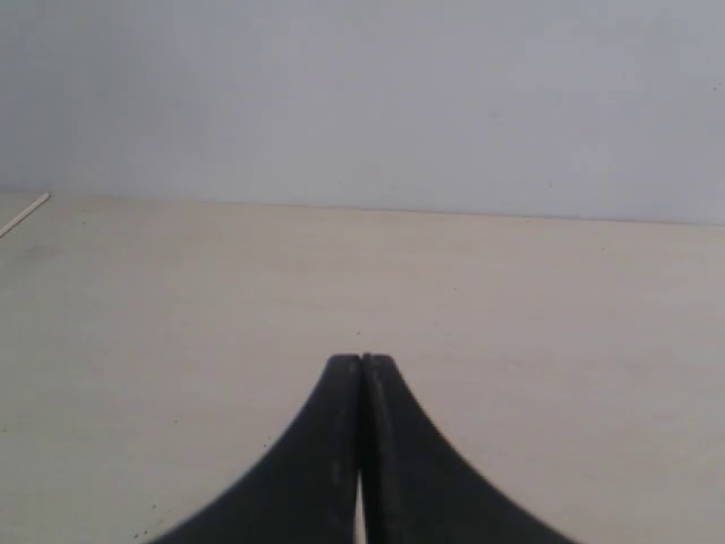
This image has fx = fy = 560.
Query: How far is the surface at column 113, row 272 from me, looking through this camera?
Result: 53.2 centimeters
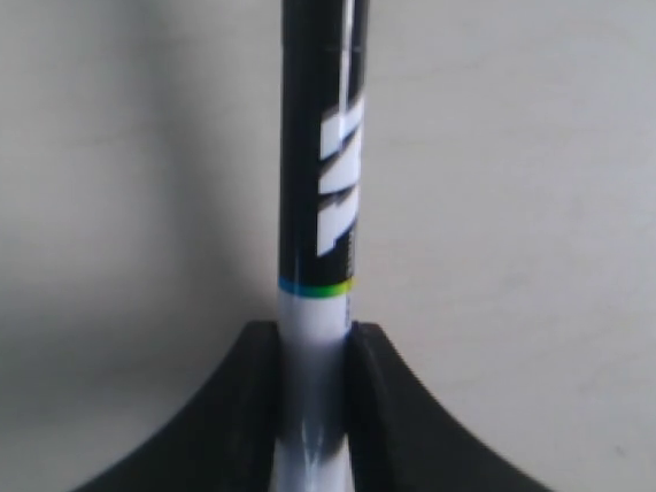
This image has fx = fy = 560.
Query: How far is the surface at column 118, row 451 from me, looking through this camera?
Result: 13.4 centimeters
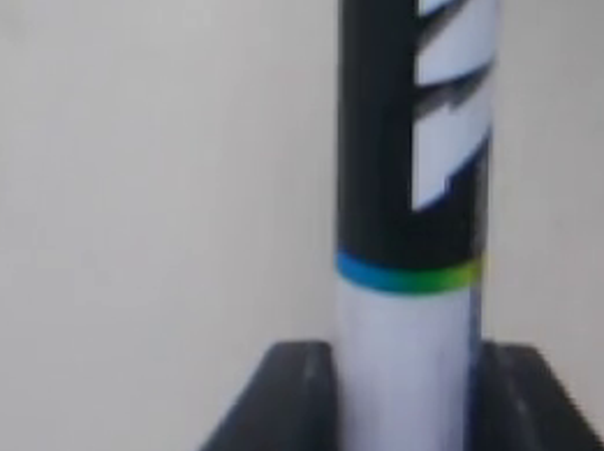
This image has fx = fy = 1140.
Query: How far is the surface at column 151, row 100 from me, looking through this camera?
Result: 16.5 centimeters
